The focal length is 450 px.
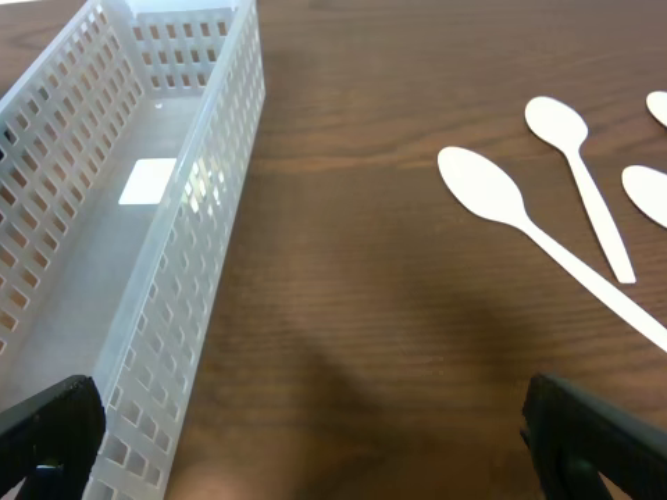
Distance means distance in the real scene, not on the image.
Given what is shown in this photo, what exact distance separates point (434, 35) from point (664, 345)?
315 mm

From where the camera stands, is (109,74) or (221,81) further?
(109,74)

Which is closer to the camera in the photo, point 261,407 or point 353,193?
point 261,407

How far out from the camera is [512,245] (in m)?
0.265

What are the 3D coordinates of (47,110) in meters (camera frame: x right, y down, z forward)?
(-0.177, -0.087, 0.267)

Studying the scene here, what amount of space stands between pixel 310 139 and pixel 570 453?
283mm

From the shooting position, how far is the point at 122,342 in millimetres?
145

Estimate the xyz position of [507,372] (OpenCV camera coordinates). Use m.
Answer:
(0.083, 0.059, 0.220)

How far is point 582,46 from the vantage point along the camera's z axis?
1.276 ft

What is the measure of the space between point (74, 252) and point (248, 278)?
119mm

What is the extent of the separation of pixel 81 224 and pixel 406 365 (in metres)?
0.229

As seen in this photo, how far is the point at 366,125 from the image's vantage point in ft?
1.115

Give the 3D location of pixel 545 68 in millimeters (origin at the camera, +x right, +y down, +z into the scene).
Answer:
(171, -147, 373)

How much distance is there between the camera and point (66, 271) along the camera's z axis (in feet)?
0.885

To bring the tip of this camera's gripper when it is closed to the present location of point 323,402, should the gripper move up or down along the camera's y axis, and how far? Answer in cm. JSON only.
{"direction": "down", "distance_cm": 3.8}

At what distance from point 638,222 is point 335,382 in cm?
20.0

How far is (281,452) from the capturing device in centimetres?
20.1

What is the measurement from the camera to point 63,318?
24.9 centimetres

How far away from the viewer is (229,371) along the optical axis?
0.226m

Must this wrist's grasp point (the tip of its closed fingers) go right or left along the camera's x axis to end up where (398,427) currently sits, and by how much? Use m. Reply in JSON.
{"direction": "right", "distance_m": 0.035}

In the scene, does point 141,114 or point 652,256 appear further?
point 141,114

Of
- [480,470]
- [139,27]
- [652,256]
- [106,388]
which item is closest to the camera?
[106,388]

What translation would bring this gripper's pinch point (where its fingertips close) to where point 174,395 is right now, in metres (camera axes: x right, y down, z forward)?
(-0.065, 0.031, 0.103)

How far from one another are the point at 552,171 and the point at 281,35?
283mm

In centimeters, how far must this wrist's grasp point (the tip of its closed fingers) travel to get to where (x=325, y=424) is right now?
12.2

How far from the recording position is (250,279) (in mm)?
260

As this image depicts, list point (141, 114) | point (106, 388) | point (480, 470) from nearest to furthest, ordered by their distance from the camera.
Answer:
point (106, 388) → point (480, 470) → point (141, 114)
